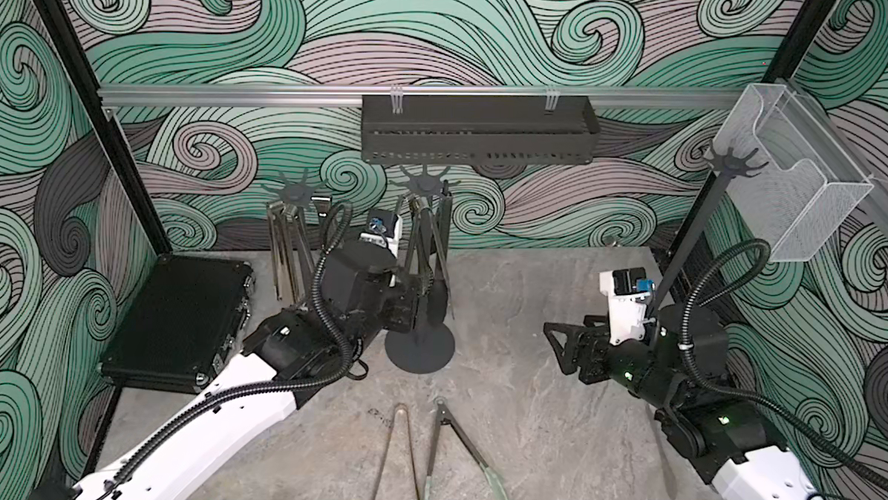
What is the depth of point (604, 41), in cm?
91.7
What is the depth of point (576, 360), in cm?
67.9
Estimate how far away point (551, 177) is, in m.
1.140
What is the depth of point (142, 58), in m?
0.943
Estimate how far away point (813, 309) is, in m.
0.887
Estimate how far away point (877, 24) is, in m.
0.765
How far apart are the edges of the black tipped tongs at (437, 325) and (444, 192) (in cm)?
22.5
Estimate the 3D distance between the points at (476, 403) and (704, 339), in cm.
50.9
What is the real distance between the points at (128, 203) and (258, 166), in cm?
28.7
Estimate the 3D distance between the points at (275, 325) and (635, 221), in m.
0.984
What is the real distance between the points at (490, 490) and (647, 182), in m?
0.725
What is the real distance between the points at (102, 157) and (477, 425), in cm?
86.8
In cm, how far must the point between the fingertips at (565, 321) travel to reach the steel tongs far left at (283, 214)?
41.9
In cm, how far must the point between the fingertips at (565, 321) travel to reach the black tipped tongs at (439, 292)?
20.4
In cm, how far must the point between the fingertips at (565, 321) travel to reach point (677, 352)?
20.9
